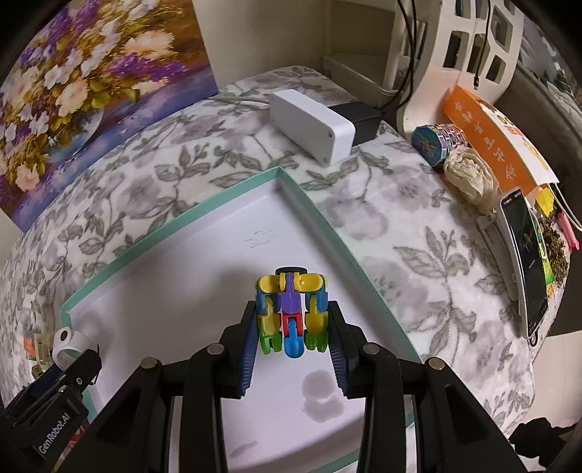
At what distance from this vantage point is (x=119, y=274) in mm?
172

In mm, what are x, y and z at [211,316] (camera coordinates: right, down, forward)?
(-62, 53, 166)

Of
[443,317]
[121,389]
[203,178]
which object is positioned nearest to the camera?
[121,389]

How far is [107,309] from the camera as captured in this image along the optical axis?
169mm

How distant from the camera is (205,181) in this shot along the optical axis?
22.2 centimetres

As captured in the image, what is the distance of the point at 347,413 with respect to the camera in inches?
5.18

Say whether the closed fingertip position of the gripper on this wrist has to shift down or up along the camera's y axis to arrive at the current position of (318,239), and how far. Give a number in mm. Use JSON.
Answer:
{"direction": "up", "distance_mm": 45}

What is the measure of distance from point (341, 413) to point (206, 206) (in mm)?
201

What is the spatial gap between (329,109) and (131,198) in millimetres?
254

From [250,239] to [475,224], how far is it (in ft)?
0.810

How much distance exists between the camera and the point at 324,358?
5.90 inches

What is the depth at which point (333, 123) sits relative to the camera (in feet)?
0.595

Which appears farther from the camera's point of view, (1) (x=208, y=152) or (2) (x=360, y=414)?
(1) (x=208, y=152)

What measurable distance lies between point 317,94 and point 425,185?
8.55 inches

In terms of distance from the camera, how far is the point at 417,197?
0.669 ft

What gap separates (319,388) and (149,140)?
1.260 ft

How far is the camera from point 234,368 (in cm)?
7.1

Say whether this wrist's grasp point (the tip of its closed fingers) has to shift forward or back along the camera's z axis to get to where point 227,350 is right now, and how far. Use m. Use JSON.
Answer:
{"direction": "back", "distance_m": 0.053}

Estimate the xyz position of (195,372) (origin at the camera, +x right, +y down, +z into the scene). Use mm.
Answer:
(-32, 42, 63)

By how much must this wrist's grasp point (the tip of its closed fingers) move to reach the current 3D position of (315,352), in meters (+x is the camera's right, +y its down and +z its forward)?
(0.018, 0.039, 0.023)

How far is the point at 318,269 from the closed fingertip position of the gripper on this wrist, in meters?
0.057

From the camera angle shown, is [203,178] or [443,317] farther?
[203,178]

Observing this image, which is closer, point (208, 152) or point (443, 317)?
point (443, 317)

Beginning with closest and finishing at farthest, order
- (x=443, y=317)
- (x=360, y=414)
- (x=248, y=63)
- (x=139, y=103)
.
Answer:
(x=360, y=414)
(x=443, y=317)
(x=139, y=103)
(x=248, y=63)

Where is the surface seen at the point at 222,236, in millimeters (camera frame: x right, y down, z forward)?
(-60, -12, 193)

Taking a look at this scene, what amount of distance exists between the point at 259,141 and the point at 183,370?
24.6 centimetres

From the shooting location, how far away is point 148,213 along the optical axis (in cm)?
21.2
